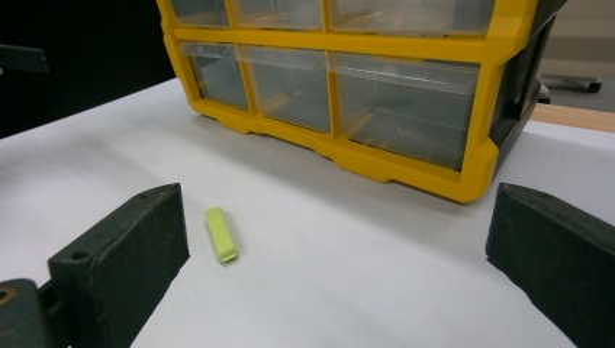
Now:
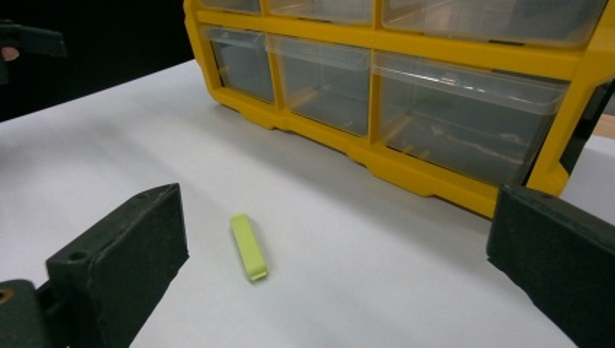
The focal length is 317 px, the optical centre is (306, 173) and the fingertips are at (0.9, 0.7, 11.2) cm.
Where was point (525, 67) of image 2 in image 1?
[447, 55]
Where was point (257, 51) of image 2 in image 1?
[231, 63]
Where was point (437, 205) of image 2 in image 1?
[395, 188]
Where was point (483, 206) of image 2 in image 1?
[434, 185]
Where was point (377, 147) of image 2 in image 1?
[341, 140]
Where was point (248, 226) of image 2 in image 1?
[221, 217]
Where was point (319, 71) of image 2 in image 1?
[290, 78]
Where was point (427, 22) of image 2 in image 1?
[375, 25]
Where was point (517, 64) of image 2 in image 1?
[440, 52]
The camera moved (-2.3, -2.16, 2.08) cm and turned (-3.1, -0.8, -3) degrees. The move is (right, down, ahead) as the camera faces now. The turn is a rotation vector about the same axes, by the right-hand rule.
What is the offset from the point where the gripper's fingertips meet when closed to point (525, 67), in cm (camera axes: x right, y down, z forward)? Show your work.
Match in image 1: (447, 55)
Lens distortion: small
Corrected for the turn = (447, 55) rotated by (3.1, 0.8, 3) degrees = (462, 42)
Disparity in x = 462 - 525 = -63 px
Pixels from centre = 462 - 306 = 156 px
Depth = (focal length · move right - pixels from centre · move ahead) / disparity = (317 · (-2.3) - 156 · 2.08) / (-63) = (-729.1 - 324.48) / (-63) = -1053.58 / (-63) = 16.7 cm
Right of the camera ≈ 11.7 cm
Down from the camera ≈ -5.7 cm
From the fingertips = (right, down, depth) - fingertips = (11.7, -5.7, 16.7) - (0.9, 0.7, 11.2) = (10.8, -6.4, 5.5) cm
Between the fingers? no
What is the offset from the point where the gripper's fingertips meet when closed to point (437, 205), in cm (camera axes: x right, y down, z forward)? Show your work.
Match in image 1: (395, 188)
Lens distortion: small
Corrected for the turn = (395, 188) rotated by (3.1, 0.8, 3) degrees = (399, 176)
Disparity in x = 399 - 437 = -38 px
Pixels from centre = 399 - 306 = 93 px
Depth = (focal length · move right - pixels from centre · move ahead) / disparity = (317 · (-2.3) - 93 · 2.08) / (-38) = (-729.1 - 193.44) / (-38) = -922.54 / (-38) = 24.3 cm
Right of the camera = (x - centre x) · depth / focal length = (437 - 306) · 24.3 / 317 = 10.0 cm
Down from the camera = (y - centre y) · depth / focal length = (205 - 173) · 24.3 / 317 = 2.5 cm
From the fingertips = (right, down, depth) - fingertips = (10.0, 2.5, 24.3) - (0.9, 0.7, 11.2) = (9.1, 1.8, 13.1) cm
Between the fingers? no
